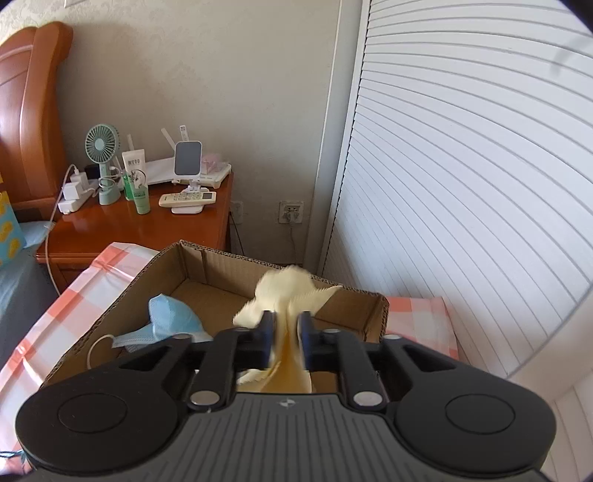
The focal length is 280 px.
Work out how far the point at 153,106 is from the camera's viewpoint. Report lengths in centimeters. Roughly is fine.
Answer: 65
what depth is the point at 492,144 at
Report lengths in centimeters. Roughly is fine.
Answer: 25
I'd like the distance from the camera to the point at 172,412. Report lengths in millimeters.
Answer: 52
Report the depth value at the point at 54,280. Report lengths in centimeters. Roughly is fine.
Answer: 47
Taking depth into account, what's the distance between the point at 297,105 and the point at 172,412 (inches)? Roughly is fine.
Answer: 32
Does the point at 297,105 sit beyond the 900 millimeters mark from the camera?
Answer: No
